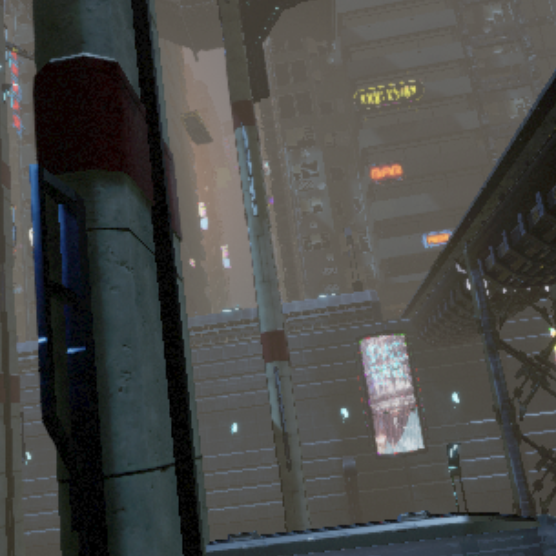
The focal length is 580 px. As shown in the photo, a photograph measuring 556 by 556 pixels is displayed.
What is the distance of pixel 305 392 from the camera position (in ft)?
105

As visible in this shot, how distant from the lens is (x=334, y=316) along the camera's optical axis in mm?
33783

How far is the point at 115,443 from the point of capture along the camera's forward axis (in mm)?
4425

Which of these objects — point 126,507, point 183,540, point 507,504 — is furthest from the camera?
point 507,504

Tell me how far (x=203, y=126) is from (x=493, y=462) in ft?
117

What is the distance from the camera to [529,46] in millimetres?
47559

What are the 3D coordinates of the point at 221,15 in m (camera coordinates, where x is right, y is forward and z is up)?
(-2.30, 23.89, 10.41)

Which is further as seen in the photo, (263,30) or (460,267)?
(263,30)

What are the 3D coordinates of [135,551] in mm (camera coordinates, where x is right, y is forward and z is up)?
(-1075, 4266, -2070)

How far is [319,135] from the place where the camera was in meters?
49.7

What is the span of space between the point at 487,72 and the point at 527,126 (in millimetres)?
42388

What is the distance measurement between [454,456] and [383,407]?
41.9ft

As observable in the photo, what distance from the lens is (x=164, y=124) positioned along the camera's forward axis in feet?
23.7

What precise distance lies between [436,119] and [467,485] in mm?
27917

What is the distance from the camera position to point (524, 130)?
12.2 meters

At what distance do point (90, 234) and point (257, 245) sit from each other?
16408 mm

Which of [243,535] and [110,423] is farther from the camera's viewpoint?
[243,535]

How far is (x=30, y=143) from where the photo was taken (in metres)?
52.5

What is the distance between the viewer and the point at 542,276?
16753 millimetres

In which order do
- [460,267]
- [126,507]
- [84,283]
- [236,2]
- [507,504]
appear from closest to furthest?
[126,507] < [84,283] < [460,267] < [236,2] < [507,504]

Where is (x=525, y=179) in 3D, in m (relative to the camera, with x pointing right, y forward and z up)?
(5.62, 13.55, 2.19)

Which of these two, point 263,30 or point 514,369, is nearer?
point 263,30

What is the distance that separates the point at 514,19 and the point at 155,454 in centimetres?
5358
